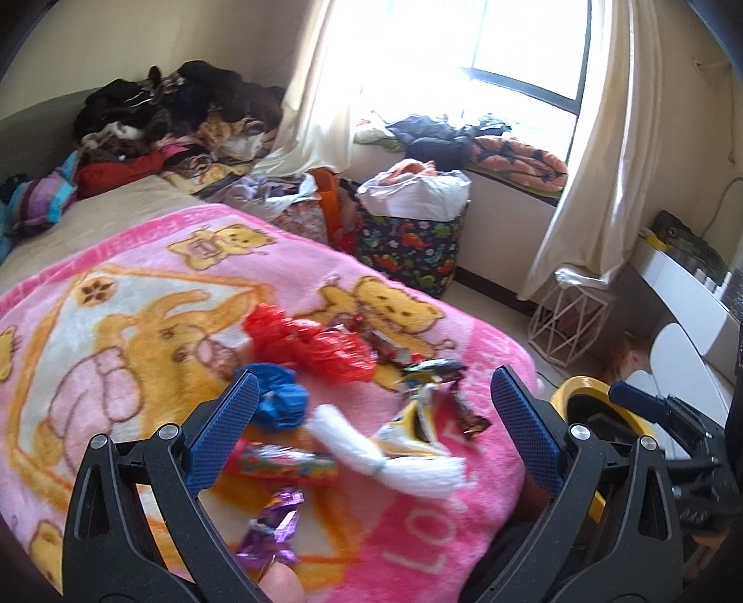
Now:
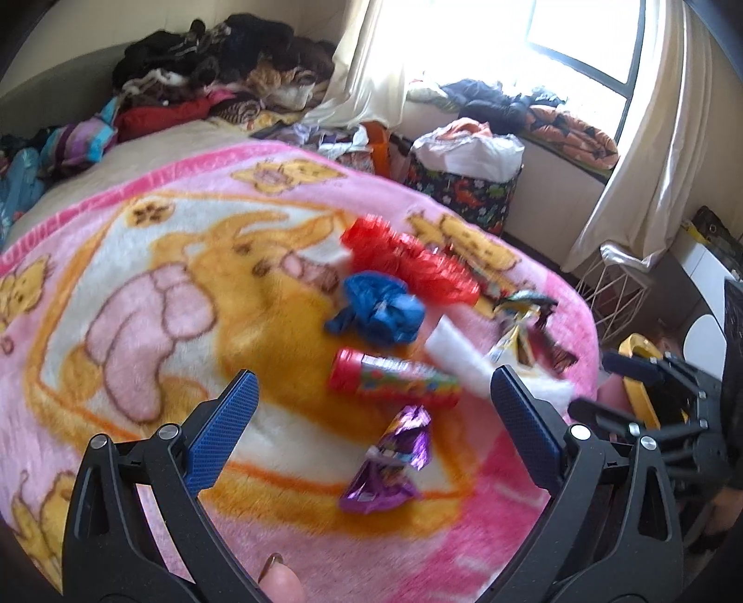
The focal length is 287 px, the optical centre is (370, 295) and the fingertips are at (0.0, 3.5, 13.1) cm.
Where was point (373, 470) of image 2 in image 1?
[256, 537]
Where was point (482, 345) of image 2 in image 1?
[381, 419]
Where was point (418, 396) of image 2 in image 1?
[293, 478]
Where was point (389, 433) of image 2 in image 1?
[267, 508]
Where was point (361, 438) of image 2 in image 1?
[251, 509]
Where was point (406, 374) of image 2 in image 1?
[281, 459]
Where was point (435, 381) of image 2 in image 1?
[309, 466]
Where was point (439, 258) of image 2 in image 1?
[337, 337]
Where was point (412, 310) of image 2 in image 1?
[293, 399]
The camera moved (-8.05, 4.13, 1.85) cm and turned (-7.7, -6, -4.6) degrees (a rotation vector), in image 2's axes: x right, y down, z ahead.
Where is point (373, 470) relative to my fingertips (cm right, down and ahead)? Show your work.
Same point in image 1: (256, 537)
Lens distortion: too large to triangulate
Estimated depth ≈ 14.7 cm
Right of the camera ≈ 0.2 cm
Down from the camera ≈ 10.4 cm
From the fingertips = (right, down, depth) - fingertips = (0.2, 10.4, 14.7) - (0.0, 3.5, 13.1) = (0.2, 6.9, 1.6) cm
Is that point where the fingertips would close? no
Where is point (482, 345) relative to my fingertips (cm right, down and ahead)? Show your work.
Same point in image 1: (381, 419)
Lens distortion: too large to triangulate
Estimated depth ≈ 26.9 cm
Right of the camera ≈ 11.2 cm
Down from the camera ≈ 5.0 cm
From the fingertips = (right, down, depth) - fingertips = (11.2, 5.0, 26.9) - (0.0, 3.5, 13.1) = (11.2, 1.5, 13.8) cm
Is that point where the fingertips would close? no
